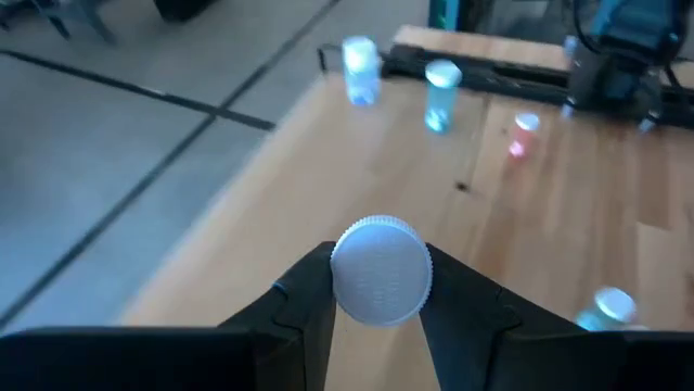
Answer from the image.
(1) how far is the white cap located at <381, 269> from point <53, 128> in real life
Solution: approx 270 cm
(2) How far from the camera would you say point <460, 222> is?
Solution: It's about 45 cm away.
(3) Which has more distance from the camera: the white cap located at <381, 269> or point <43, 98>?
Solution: Looks like point <43, 98>.
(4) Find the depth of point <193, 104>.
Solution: It's about 210 cm away.
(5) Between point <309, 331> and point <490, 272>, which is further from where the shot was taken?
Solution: Farther: point <490, 272>
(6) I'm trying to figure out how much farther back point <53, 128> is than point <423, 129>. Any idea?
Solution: Around 173 cm, I think.
